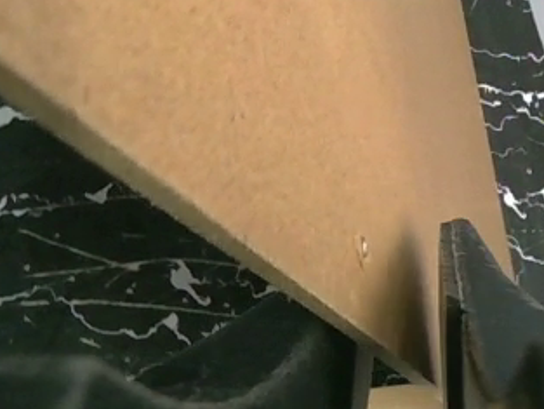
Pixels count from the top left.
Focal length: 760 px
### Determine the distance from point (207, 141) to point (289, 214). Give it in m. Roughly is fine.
0.02 metres

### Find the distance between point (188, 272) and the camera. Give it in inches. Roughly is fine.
13 inches

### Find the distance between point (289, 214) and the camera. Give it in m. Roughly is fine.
0.09 metres

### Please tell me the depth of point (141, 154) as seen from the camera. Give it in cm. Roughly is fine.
6 centimetres

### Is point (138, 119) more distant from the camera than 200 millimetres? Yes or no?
no

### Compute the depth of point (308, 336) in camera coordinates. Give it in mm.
91 millimetres

